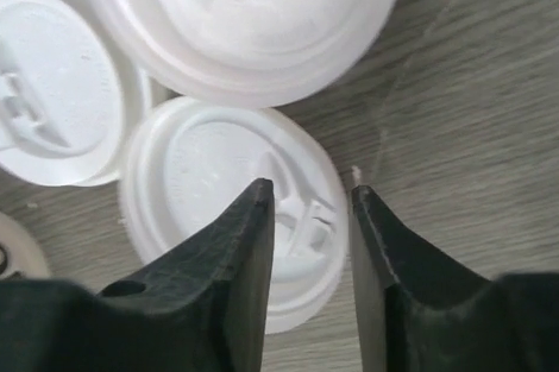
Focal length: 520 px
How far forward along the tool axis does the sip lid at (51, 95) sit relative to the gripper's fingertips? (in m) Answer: 0.052 m.
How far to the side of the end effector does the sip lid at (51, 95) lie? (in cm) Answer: Left 9.7 cm.
